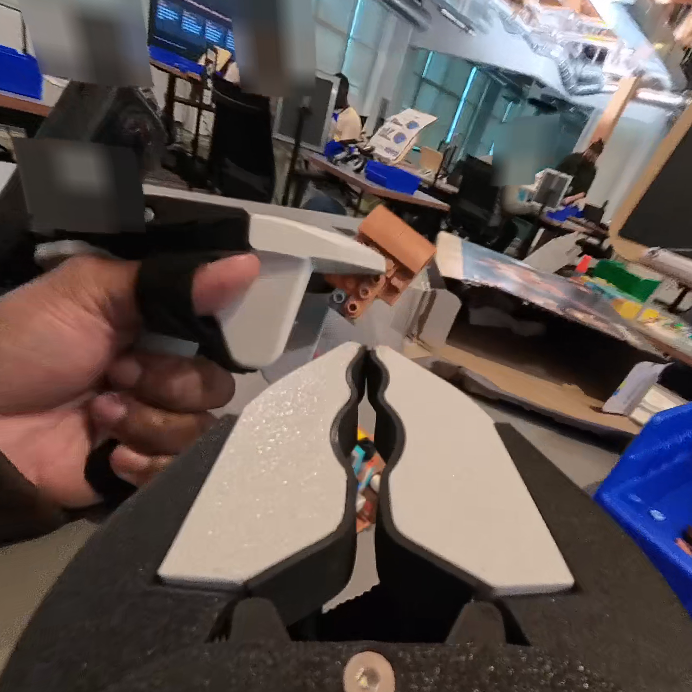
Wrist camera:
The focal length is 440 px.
The range from the camera to the surface at (x=182, y=432) is 18.5 cm.
The camera's distance to the surface at (x=597, y=599) comes out to 5.8 cm.
As far as I can tell, the surface at (x=332, y=374) is 11.1 cm from the camera.
